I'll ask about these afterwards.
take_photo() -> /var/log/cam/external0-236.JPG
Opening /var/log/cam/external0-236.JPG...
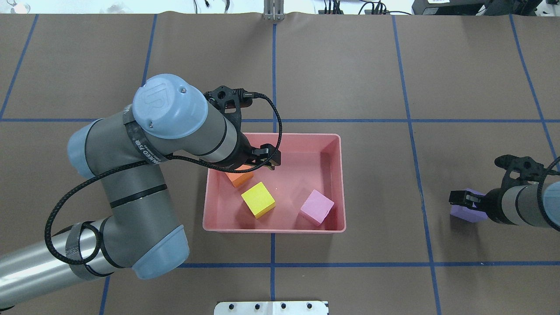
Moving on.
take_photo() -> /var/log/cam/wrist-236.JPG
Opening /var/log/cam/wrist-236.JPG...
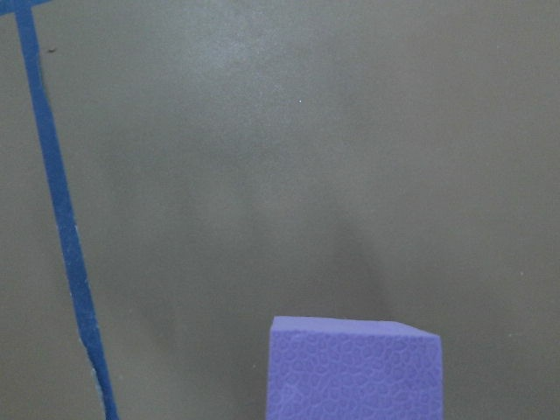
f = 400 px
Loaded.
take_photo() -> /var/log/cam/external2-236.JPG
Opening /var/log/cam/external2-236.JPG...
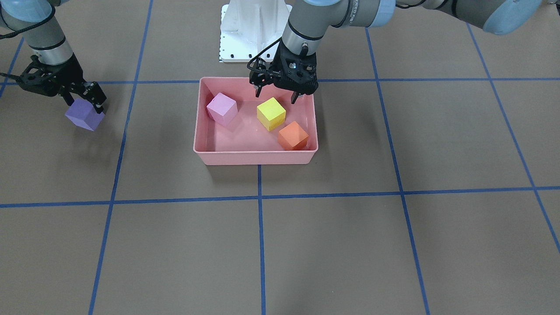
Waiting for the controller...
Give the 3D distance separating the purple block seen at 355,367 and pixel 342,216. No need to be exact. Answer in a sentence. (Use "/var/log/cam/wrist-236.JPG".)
Taking depth into account, the purple block seen at 355,367 and pixel 342,216 are 9 centimetres apart.

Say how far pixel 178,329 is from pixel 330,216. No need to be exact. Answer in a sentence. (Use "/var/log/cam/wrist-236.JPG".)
Going straight from pixel 178,329 to pixel 330,216 covers 10 centimetres.

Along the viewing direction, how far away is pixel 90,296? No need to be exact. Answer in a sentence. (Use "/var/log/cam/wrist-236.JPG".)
The distance between the lens and pixel 90,296 is 21 centimetres.

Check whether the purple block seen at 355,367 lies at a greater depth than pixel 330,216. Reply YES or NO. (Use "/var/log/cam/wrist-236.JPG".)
NO

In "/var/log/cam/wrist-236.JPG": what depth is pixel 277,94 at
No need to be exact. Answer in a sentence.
The depth at pixel 277,94 is 23 centimetres.

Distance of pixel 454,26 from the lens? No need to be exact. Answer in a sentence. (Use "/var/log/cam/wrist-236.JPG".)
Pixel 454,26 sits 23 centimetres from the camera.

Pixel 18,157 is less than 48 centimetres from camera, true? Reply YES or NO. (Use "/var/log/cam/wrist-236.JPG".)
YES

